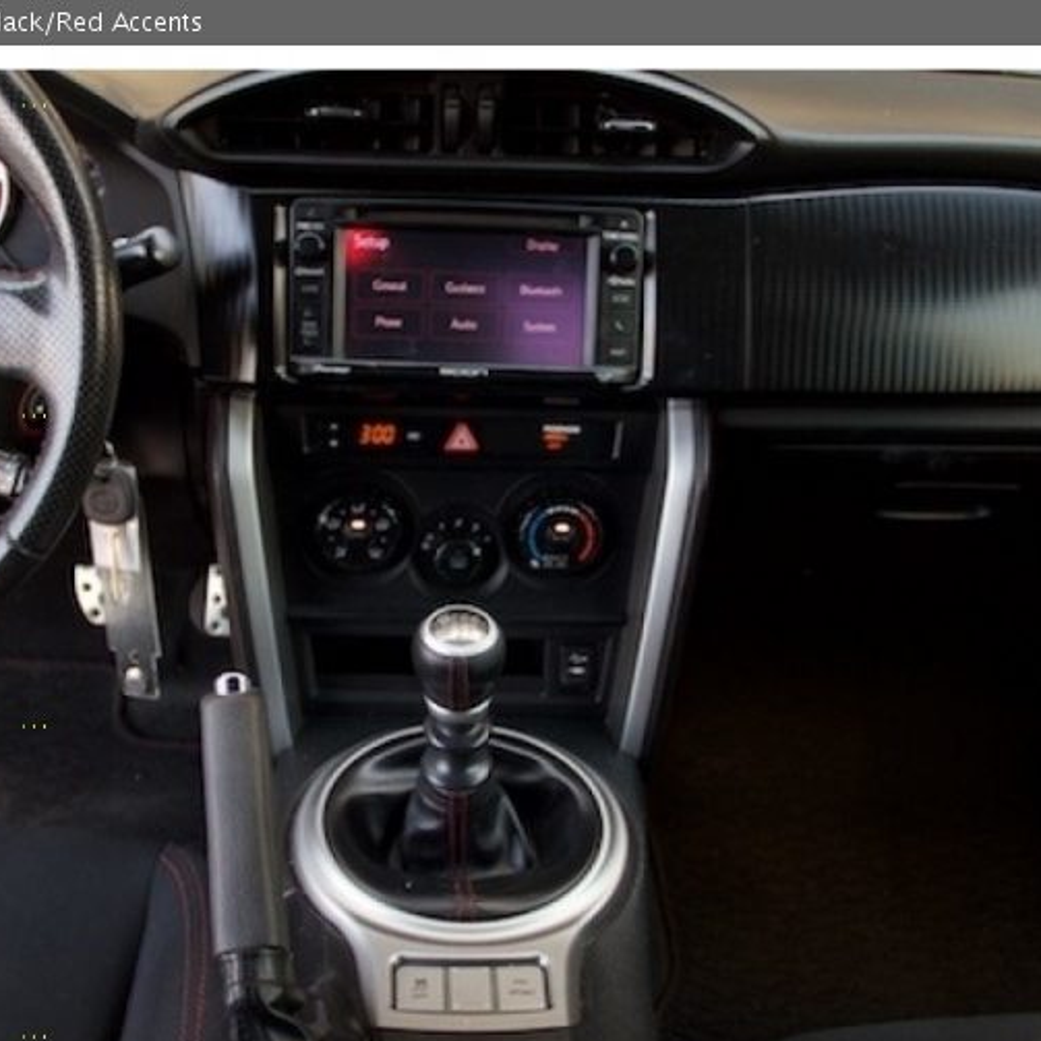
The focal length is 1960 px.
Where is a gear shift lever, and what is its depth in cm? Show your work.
Pixel: (460, 752)
Edge pixels: (456, 605), (464, 870)
Apparent span = sqrt((464 - 456)^2 + (870 - 605)^2) = 265 px
Physical span: about 13.9 cm
Depth = focal length * physical span / apparent span = 1960 * 13.9 / 265 = 102.8 cm
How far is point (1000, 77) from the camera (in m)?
1.122
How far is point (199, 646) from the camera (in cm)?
146.9
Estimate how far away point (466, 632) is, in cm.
98.1
